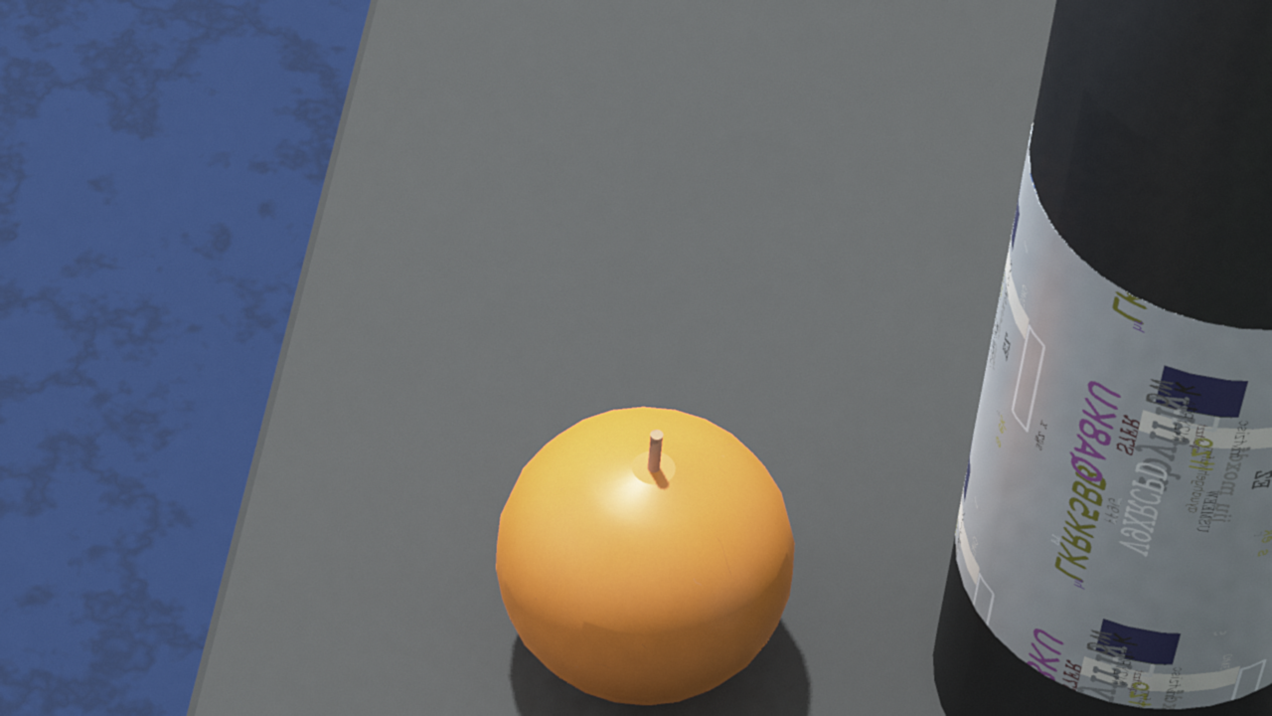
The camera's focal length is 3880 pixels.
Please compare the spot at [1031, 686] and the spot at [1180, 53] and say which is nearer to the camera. the spot at [1180, 53]
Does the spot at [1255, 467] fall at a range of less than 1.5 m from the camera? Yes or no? yes
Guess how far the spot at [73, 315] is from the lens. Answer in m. 1.679 m
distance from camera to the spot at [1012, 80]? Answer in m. 0.923 m
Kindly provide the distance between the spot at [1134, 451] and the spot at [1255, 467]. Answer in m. 0.022 m
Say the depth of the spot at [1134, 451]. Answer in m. 0.700 m
